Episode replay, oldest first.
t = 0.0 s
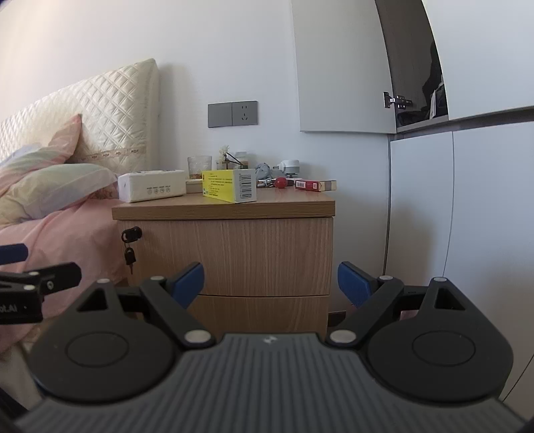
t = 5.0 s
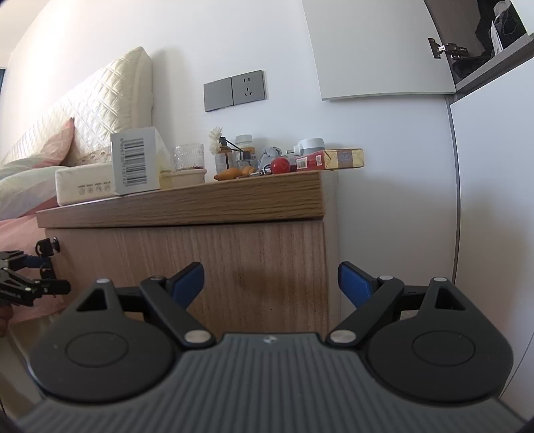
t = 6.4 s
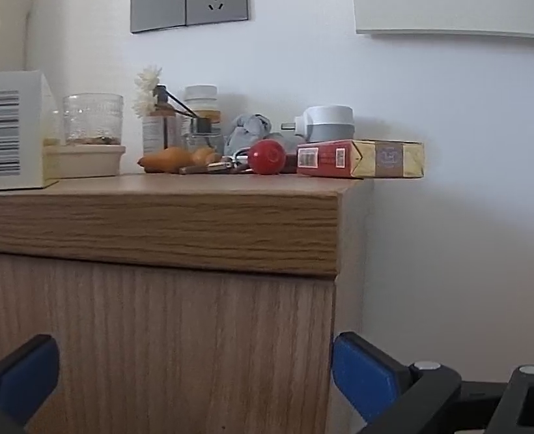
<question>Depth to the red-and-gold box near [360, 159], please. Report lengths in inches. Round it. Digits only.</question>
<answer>11</answer>
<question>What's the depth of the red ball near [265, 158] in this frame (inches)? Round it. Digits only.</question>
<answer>16</answer>
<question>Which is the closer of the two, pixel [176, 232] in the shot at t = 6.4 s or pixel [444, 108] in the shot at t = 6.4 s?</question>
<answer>pixel [176, 232] in the shot at t = 6.4 s</answer>
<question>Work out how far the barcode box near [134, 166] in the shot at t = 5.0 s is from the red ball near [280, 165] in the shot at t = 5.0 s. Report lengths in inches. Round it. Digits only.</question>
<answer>10</answer>
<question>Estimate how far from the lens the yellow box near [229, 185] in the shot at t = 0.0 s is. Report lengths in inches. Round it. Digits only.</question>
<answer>15</answer>
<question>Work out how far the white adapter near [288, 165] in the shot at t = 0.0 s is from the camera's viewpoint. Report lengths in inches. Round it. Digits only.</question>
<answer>31</answer>
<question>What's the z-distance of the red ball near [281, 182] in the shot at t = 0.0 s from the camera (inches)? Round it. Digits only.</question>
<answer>25</answer>
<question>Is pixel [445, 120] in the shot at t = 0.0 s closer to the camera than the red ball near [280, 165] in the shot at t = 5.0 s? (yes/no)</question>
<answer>No</answer>
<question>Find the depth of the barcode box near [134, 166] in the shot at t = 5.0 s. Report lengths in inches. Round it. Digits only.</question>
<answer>7</answer>
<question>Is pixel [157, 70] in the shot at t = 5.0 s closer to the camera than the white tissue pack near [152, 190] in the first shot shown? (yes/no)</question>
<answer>No</answer>
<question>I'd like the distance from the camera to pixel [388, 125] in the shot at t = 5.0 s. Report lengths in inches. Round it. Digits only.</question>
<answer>21</answer>
